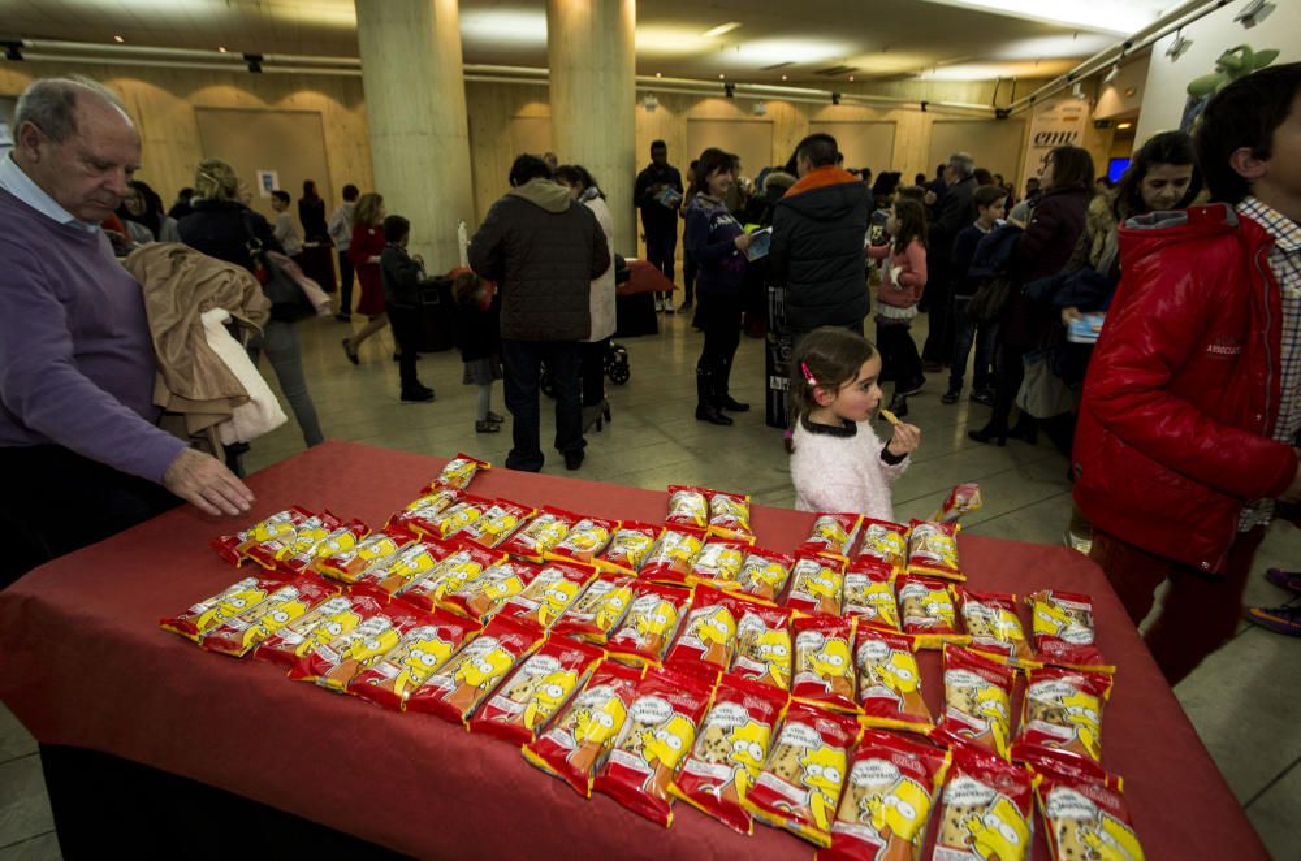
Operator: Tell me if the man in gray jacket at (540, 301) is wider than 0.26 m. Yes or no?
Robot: Yes.
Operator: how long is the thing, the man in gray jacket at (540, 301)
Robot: I make the man in gray jacket at (540, 301) about 1.59 m.
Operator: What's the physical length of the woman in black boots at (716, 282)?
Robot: Maybe 1.75 m.
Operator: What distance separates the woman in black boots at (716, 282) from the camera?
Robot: I'd estimate 4.94 m.
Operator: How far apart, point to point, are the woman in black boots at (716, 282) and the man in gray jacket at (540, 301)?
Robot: 1.38 m
